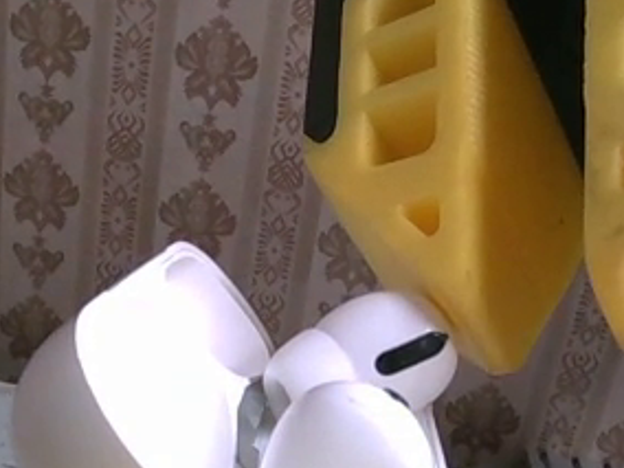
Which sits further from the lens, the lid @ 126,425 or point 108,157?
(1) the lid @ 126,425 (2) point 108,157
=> 2
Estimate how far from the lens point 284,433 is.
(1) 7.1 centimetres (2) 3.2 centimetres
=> 1
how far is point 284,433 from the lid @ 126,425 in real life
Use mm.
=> 15 millimetres
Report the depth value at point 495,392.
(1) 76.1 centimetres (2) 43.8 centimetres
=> 1
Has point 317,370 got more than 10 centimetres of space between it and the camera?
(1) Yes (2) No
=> 2
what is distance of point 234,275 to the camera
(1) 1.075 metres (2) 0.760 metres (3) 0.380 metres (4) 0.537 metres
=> 2
